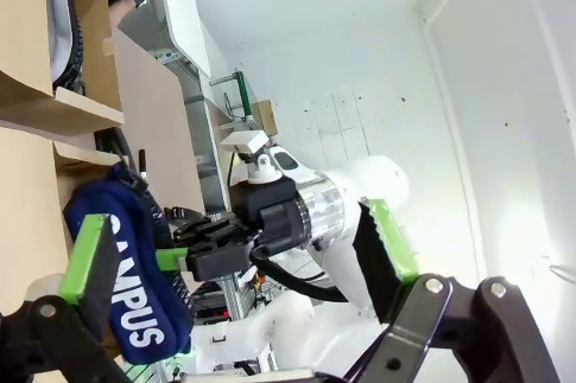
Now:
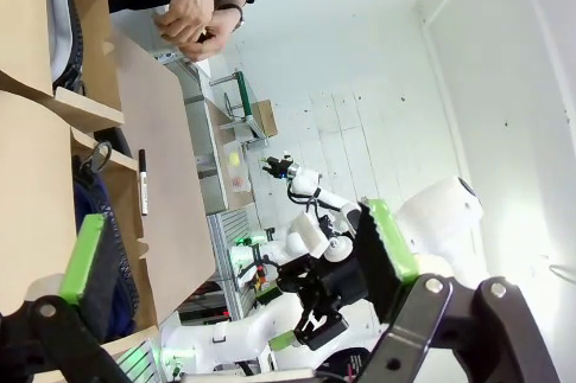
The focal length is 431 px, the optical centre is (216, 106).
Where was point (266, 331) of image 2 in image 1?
[266, 331]
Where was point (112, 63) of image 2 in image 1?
[112, 63]
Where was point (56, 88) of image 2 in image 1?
[56, 88]
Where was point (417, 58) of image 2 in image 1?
[417, 58]
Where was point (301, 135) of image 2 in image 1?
[301, 135]
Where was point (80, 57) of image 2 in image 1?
[80, 57]
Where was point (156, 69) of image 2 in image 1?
[156, 69]
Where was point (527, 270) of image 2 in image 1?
[527, 271]
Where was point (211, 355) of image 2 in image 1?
[211, 354]
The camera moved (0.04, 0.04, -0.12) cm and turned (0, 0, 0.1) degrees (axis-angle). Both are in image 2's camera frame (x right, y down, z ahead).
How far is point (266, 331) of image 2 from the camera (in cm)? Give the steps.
Same point in image 1: (266, 331)
Lens distortion: too large to triangulate
Depth ≈ 96.4 cm
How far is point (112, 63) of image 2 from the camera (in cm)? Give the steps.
Same point in image 1: (112, 63)
Lens distortion: small
Corrected for the turn = (112, 63) rotated by (0, 0, -0.1) degrees = (112, 63)
Parallax in x = 112 - 112 = 0 px, too small to triangulate
Depth ≈ 59.8 cm
